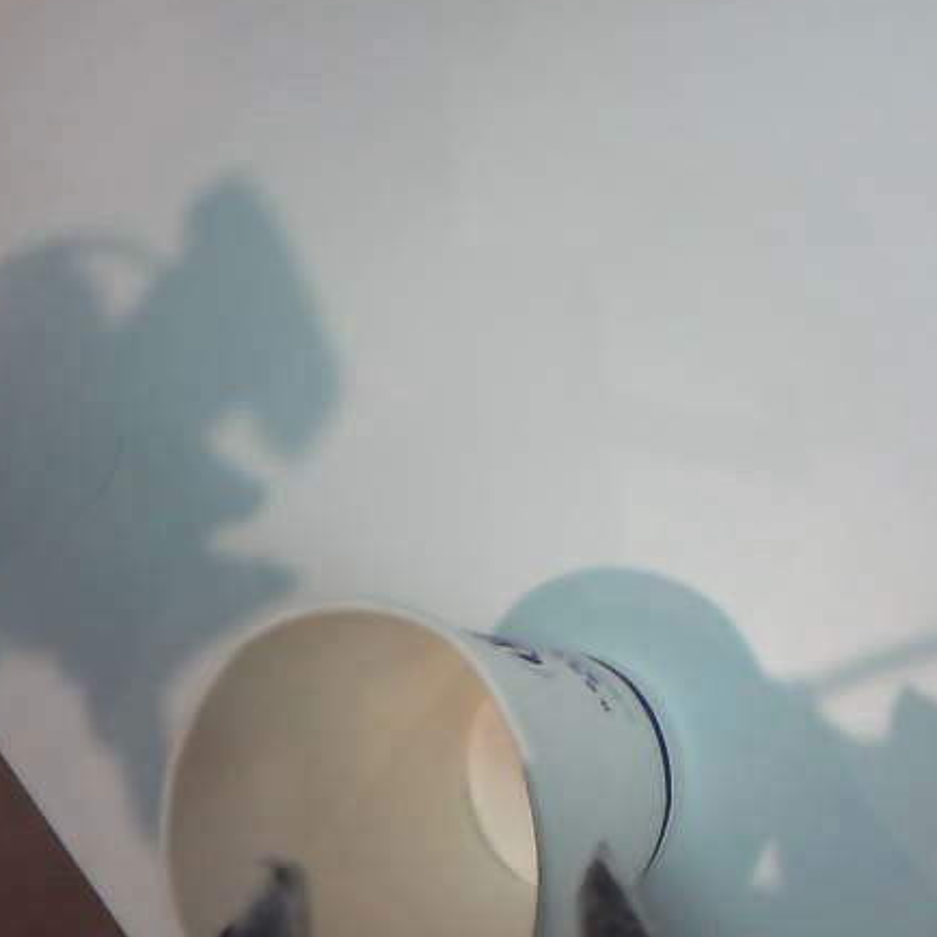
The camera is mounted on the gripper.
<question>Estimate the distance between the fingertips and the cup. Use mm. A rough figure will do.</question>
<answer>142 millimeters</answer>
